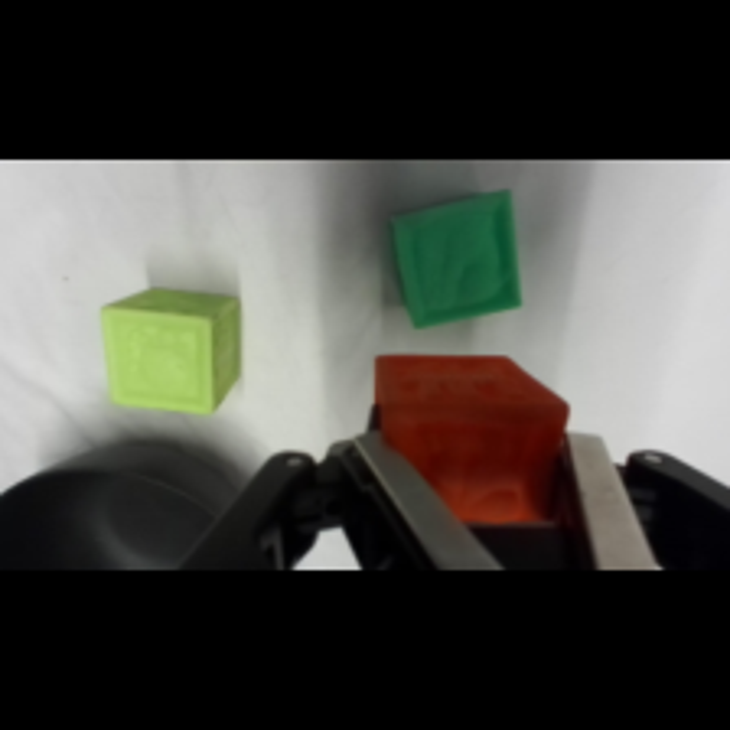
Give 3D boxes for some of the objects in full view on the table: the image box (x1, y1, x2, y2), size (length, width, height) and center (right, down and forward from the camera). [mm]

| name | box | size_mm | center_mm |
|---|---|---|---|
| lime green block | [101, 290, 241, 414] | [58, 58, 49] | [-105, -11, 229] |

